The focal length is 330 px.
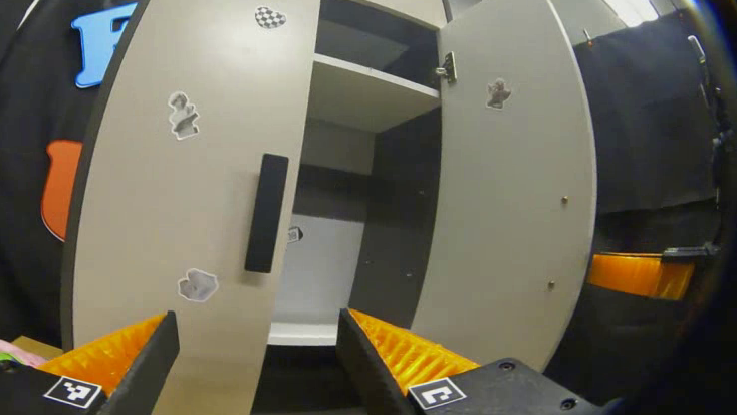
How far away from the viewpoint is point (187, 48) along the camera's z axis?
0.925 ft

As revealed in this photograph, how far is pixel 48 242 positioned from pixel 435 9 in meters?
1.007

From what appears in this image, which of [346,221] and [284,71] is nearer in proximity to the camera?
[284,71]

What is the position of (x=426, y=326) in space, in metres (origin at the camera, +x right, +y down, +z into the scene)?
(0.097, 0.198, 0.450)

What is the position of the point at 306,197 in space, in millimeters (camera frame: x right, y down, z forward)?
(-129, -24, 664)

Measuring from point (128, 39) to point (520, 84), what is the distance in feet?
1.587

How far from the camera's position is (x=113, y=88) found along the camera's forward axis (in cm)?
24.1

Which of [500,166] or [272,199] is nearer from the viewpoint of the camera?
[272,199]

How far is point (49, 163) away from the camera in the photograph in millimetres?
453

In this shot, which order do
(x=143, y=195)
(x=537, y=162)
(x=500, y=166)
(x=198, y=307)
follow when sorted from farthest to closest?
1. (x=500, y=166)
2. (x=537, y=162)
3. (x=198, y=307)
4. (x=143, y=195)

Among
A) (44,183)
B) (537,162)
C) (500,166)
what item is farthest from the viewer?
(44,183)

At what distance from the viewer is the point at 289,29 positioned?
0.347m

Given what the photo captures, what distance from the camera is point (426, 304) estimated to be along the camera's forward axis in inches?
18.34

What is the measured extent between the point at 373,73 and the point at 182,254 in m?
0.363

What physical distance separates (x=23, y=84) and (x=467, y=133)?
0.989m

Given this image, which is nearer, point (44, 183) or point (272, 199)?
point (272, 199)

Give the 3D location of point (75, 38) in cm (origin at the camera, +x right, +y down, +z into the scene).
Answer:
(-72.3, -50.3, 45.5)

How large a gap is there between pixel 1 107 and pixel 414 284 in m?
1.032

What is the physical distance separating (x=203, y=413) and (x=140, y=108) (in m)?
0.438

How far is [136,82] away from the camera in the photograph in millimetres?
254

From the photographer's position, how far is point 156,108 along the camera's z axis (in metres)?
0.269

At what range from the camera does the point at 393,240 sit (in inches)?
23.50

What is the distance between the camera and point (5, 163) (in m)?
0.371
